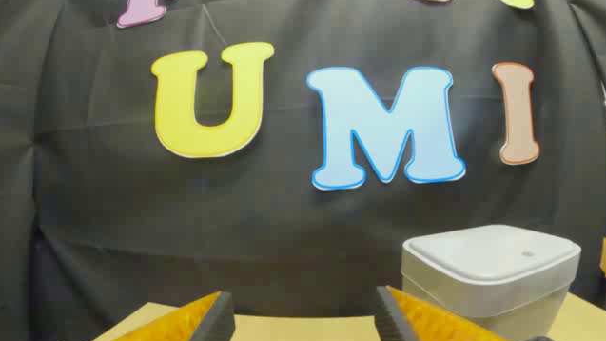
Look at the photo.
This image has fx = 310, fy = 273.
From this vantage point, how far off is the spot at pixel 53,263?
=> 0.770 m
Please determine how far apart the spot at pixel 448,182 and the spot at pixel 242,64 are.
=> 0.677 m
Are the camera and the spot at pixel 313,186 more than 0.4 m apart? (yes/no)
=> Yes
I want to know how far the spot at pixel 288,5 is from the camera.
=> 0.796 m
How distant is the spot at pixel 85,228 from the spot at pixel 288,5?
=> 1.018 m
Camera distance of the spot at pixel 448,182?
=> 0.762 m
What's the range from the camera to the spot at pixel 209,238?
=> 0.771 m
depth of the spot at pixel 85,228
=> 0.780 m
